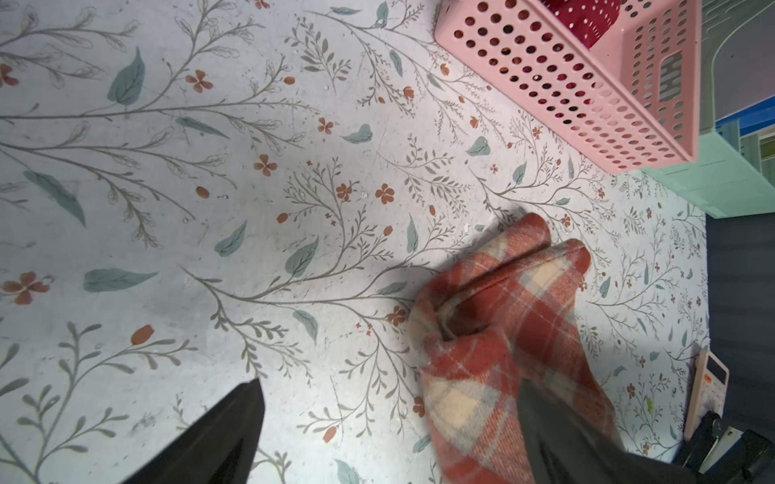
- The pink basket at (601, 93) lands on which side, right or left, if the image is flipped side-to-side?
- left
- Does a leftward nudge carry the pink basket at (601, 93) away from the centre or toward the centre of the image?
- toward the centre
